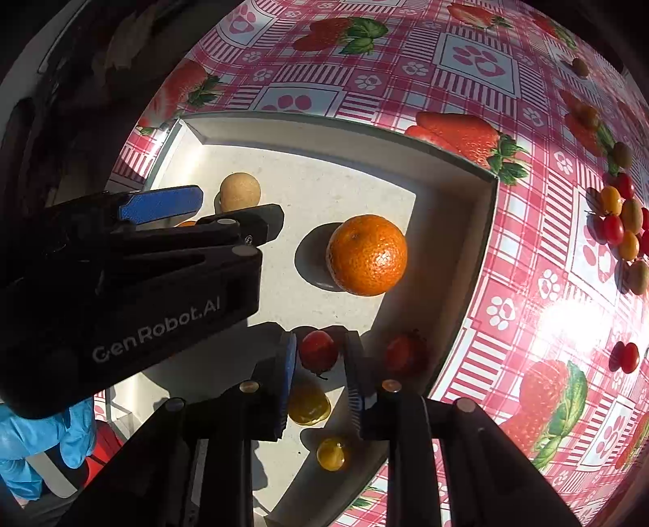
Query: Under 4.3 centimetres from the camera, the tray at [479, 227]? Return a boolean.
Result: False
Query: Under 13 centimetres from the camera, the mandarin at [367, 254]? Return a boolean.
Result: True
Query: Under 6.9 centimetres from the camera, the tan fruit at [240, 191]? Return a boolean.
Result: False
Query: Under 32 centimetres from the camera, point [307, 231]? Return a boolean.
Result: True
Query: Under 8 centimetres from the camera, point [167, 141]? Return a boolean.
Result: False
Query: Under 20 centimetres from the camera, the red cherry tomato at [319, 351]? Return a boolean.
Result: True
